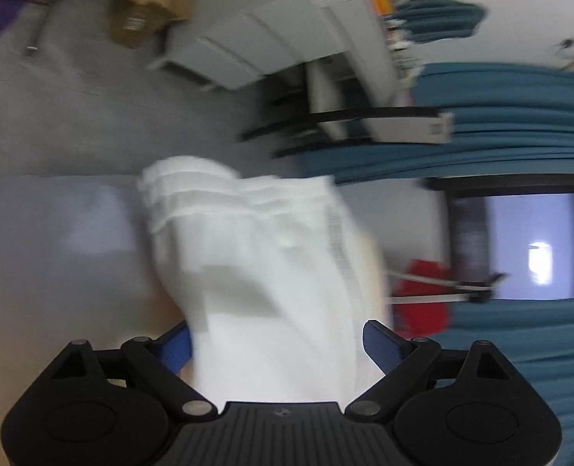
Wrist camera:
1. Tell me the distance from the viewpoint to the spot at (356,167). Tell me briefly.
Close to 6.3 feet.
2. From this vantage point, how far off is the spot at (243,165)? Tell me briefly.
Maybe 4.9 feet.
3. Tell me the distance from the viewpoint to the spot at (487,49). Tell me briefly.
It's roughly 4.5 feet from the lens.
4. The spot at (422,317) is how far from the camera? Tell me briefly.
It's about 4.6 feet away.
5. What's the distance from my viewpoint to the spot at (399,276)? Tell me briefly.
Approximately 4.9 feet.
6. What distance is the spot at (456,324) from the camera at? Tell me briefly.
It's about 5.2 feet away.
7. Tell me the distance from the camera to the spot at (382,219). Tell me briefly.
About 6.4 feet from the camera.
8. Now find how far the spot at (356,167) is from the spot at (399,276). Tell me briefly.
Around 2.7 feet, point to point.
